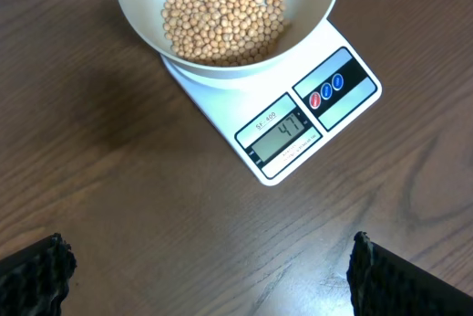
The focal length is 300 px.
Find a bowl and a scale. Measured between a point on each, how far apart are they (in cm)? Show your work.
Bowl: at (303, 10), depth ≈ 24.4 cm
Scale: at (278, 110), depth ≈ 28.6 cm
Offset across the image ≈ 7.9 cm
Depth offset = 28.6 − 24.4 = 4.2 cm
Distance = √(offset across the image² + depth offset²) = √(7.9² + 4.2²) = 8.9 cm
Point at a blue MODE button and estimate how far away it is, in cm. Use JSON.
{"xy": [336, 79], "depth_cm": 28.9}
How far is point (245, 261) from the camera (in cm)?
28.7
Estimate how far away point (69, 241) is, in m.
0.30
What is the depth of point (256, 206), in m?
0.29
